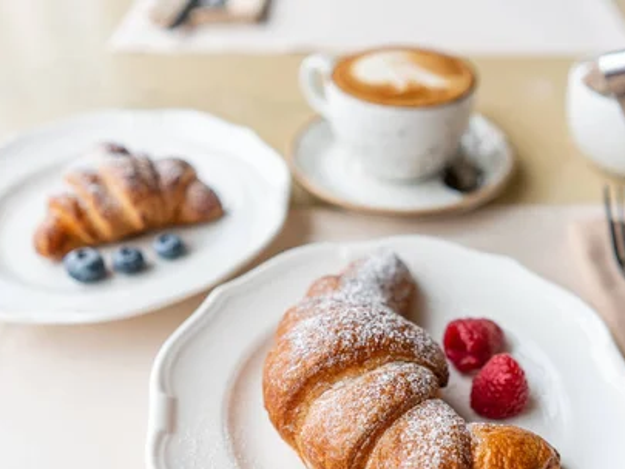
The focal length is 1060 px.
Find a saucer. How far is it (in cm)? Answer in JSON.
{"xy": [397, 196], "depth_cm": 68.0}
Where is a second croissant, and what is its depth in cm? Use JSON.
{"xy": [122, 201], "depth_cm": 62.6}
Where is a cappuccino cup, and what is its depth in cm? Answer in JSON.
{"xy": [392, 107], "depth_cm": 64.5}
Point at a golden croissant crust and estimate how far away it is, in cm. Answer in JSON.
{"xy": [392, 411], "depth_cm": 48.4}
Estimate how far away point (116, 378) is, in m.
0.556
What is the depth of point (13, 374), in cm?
55.5
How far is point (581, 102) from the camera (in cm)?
69.6
